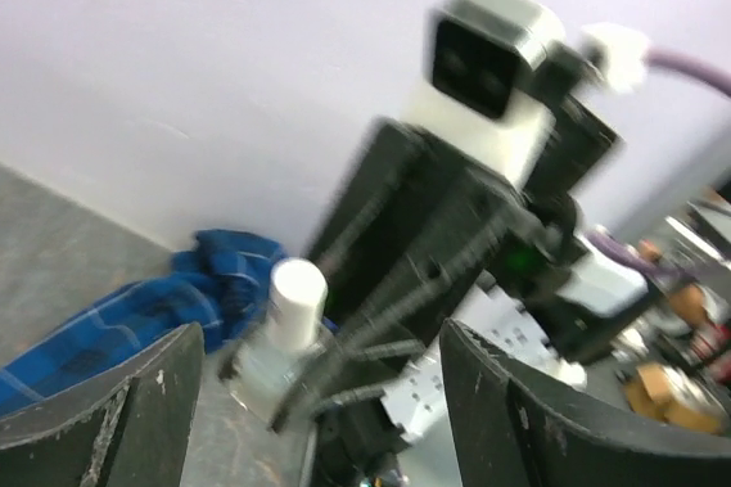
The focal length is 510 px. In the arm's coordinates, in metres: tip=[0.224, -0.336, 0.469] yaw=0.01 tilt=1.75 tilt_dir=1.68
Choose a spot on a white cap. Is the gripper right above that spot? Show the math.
White cap: pixel (298, 292)
Going straight down, the gripper lands at: (269, 406)
Gap right in the picture ≈ -0.010 m, after correcting for the viewing angle (in raw pixels, the point is right of the landing spot)
Gap up in the picture ≈ 0.009 m
Picture right, in the arm's axes = (cos(yaw), sin(yaw)) = (cos(0.01), sin(0.01)) = (1.000, 0.010)
Picture up, in the arm's axes = (-sin(yaw), cos(yaw)) = (-0.010, 1.000)
Move = gap right × picture right + gap up × picture up = -0.010 × (1.000, 0.010) + 0.009 × (-0.010, 1.000) = (-0.010, 0.009) m
New position = tip + move = (0.224, -0.336) + (-0.010, 0.009) = (0.214, -0.327) m
Distance to move = √((-0.010)² + 0.009²) = 0.013 m
Lined up (within 0.02 m)? 0.013 < 0.02, so yes
